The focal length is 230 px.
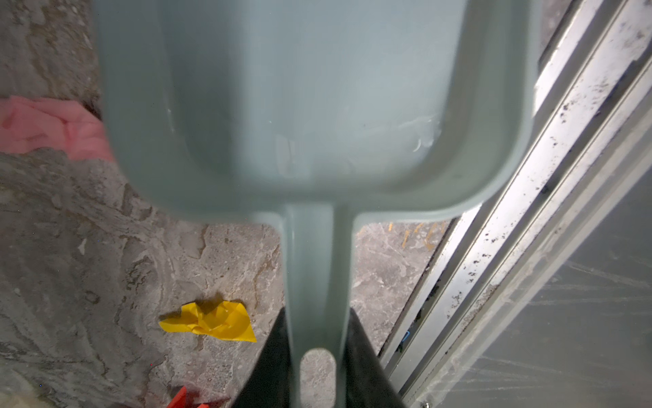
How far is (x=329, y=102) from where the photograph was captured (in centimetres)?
8.5

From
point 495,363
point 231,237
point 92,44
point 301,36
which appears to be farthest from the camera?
point 495,363

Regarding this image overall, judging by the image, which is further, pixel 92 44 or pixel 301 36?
pixel 92 44

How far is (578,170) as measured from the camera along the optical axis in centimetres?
13.3

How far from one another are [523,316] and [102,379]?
40.4 cm

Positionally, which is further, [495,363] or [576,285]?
[495,363]

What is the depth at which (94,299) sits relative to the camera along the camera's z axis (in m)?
0.18

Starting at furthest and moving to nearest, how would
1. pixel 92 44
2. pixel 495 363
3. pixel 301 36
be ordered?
pixel 495 363 > pixel 92 44 > pixel 301 36

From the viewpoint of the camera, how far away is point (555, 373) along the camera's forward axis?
0.744ft

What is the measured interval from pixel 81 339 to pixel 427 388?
0.34 m

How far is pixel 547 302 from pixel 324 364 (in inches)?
7.84

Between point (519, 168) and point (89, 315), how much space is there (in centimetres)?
33.3

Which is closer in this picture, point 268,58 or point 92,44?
point 268,58

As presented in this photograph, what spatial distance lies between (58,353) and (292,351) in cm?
29.5

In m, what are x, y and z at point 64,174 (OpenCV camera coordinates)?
(-0.149, -0.009, 0.132)

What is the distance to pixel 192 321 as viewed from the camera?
0.18 m

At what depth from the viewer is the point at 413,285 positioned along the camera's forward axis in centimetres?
17.8

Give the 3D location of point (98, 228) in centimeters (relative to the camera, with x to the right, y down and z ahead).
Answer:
(-14.6, 2.3, 15.0)

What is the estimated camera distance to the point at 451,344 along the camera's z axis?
0.21 meters

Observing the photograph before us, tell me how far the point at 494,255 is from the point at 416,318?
0.08m

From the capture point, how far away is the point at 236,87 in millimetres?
86

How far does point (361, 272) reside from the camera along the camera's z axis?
0.17 meters

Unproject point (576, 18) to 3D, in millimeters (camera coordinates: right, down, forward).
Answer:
(114, -72, 101)
